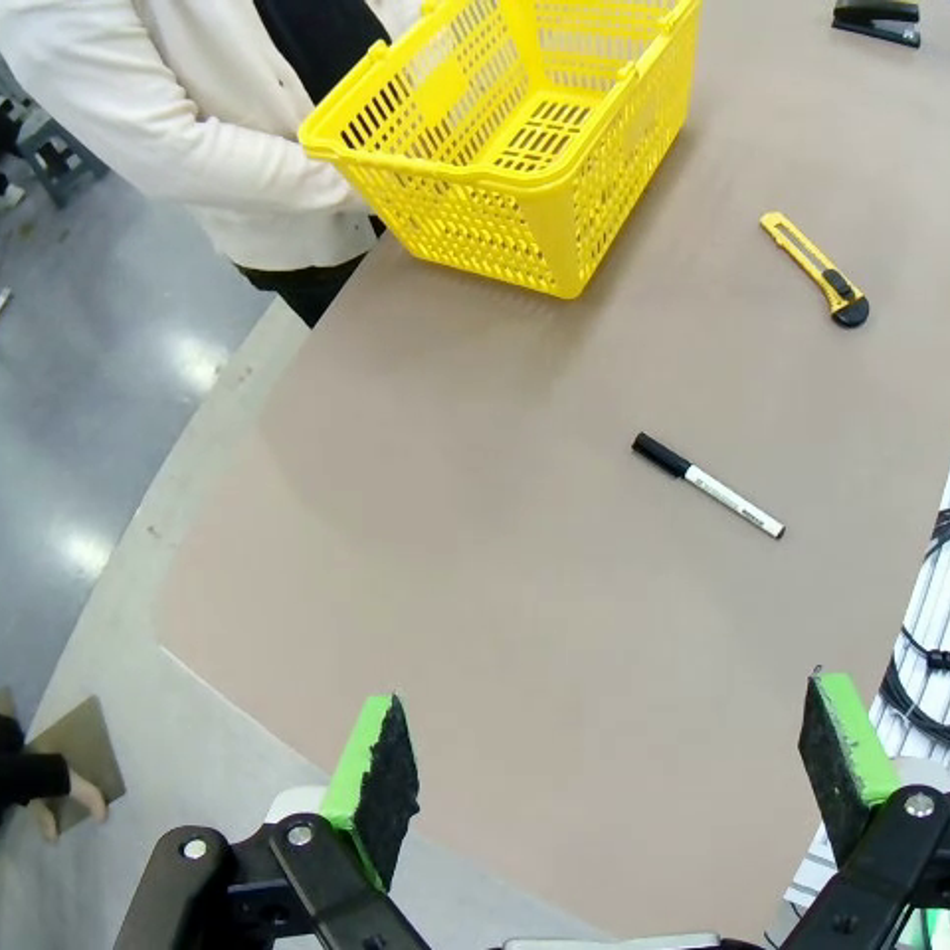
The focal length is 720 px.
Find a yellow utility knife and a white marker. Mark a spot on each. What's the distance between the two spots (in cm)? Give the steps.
Yellow utility knife: pixel (850, 307), depth ≈ 57.9 cm
White marker: pixel (648, 446), depth ≈ 55.8 cm
Offset across the image ≈ 21.8 cm
Depth offset = 57.9 − 55.8 = 2.1 cm
Distance = √(offset across the image² + depth offset²) = √(21.8² + 2.1²) = 21.9 cm
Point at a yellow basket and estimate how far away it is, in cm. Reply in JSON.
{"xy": [507, 133], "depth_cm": 73.2}
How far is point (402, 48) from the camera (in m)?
0.566
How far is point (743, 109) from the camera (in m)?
0.712
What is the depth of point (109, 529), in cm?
172.3
